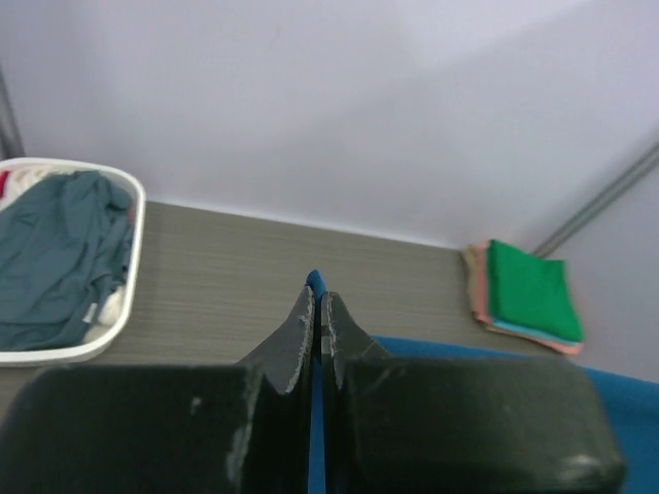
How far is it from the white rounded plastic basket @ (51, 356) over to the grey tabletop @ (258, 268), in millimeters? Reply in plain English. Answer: The distance of the white rounded plastic basket @ (51, 356) from the grey tabletop @ (258, 268) is about 363 mm.
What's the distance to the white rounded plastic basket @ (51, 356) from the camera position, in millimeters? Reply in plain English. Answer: From the viewpoint of this photo, the white rounded plastic basket @ (51, 356) is 512 mm away.
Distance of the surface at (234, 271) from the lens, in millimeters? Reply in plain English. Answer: The estimated depth of the surface at (234, 271) from the camera is 760 mm.
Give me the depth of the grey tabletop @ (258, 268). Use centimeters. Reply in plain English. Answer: The grey tabletop @ (258, 268) lies at roughly 78.4 cm from the camera.
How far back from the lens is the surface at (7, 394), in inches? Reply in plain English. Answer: Relative to the camera, the surface at (7, 394) sits at a depth of 20.7 in.
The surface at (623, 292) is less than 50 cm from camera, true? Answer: no
